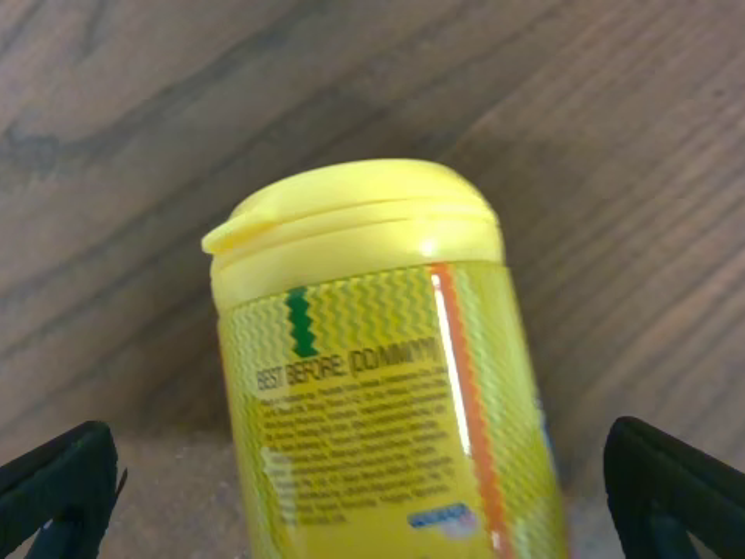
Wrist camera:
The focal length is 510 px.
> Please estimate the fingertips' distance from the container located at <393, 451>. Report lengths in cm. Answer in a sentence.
The container located at <393, 451> sits 2.7 cm from the gripper's fingertips.
